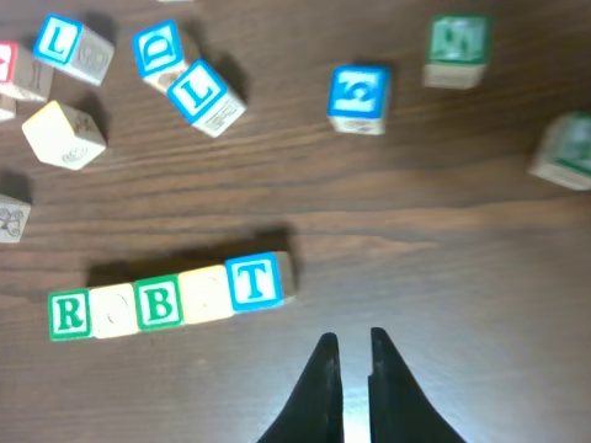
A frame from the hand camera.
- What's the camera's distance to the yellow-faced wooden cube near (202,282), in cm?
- 23.2 centimeters
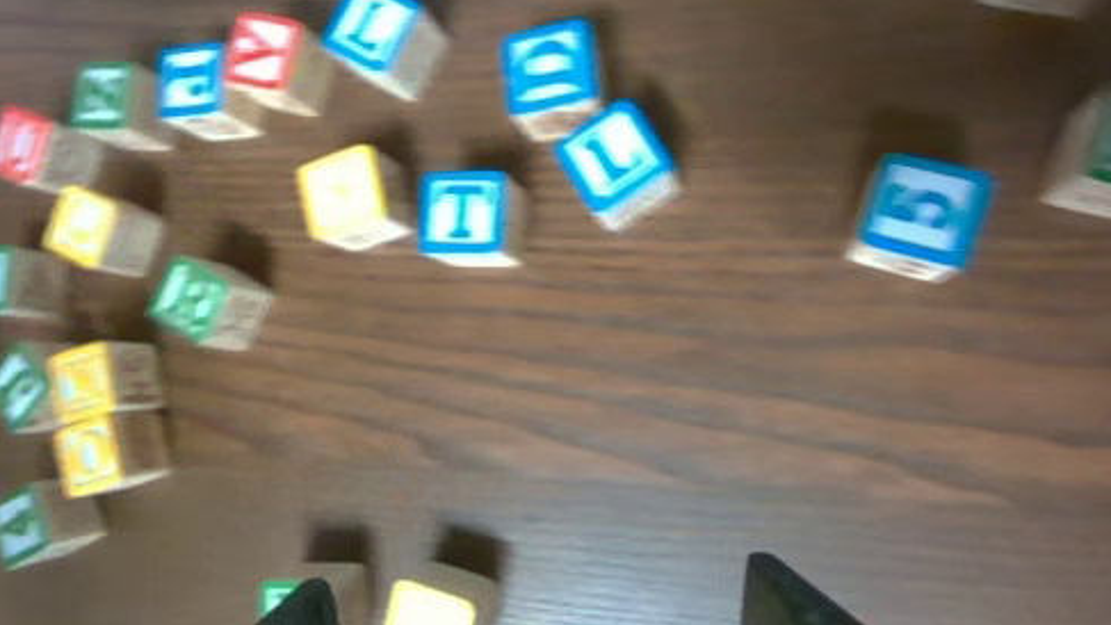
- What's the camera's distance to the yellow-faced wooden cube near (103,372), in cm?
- 31.2 centimeters
